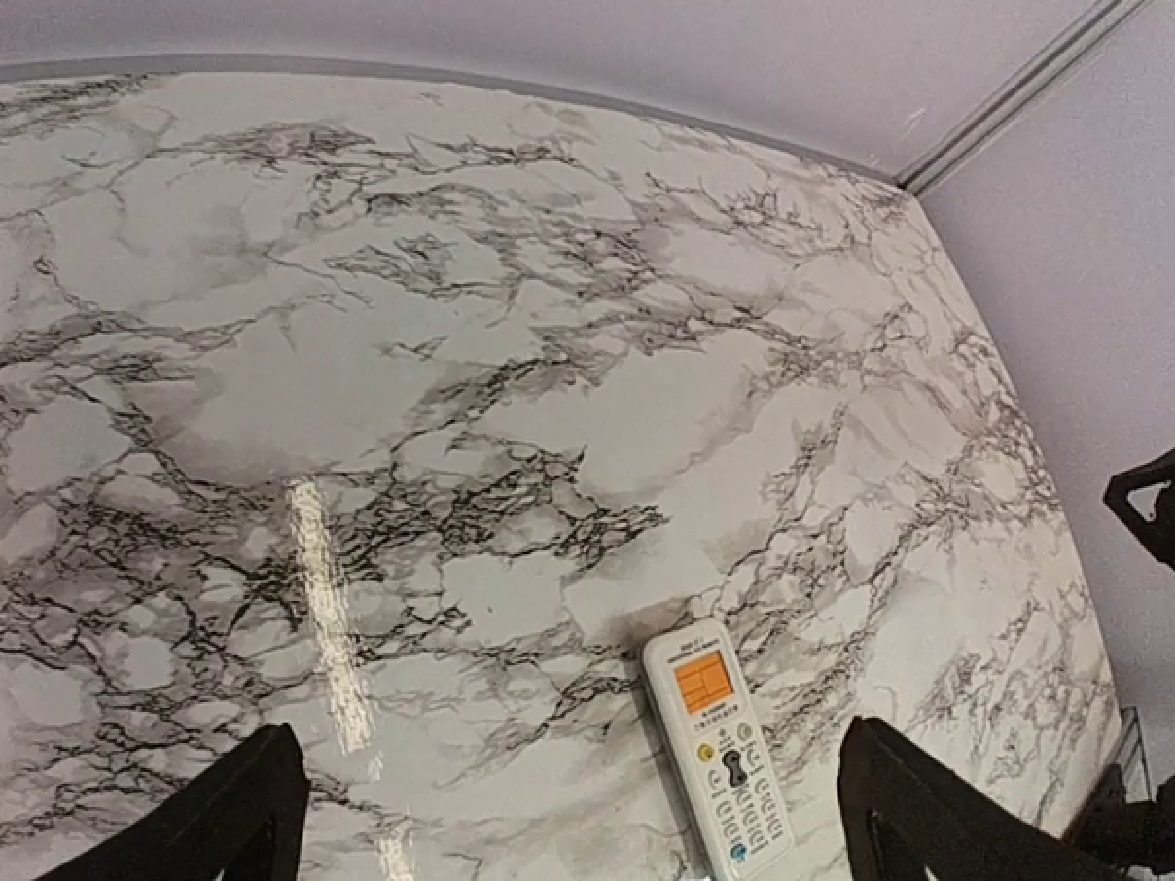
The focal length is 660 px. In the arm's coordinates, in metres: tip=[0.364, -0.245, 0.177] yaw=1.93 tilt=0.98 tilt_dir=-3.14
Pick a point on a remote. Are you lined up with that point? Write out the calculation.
Remote: pixel (693, 668)
Where the gripper would land if lowered straight down: (370, 744)
Gap right in the picture: about 0.140 m
Gap up in the picture: about 0.036 m
Picture right, in the arm's axes = (cos(yaw), sin(yaw)) = (cos(1.93), sin(1.93)) = (-0.352, 0.936)
Picture up, in the arm's axes = (-sin(yaw), cos(yaw)) = (-0.936, -0.352)
Move = gap right * picture right + gap up * picture up = 0.140 * (-0.352, 0.936) + 0.036 * (-0.936, -0.352) = (-0.083, 0.118) m
New position = tip + move = (0.364, -0.245) + (-0.083, 0.118) = (0.281, -0.127) m
Length of the move = sqrt((-0.083)^2 + 0.118^2) = 0.144 m
Lined up (within 0.02 m)? 0.144 >= 0.02, so no
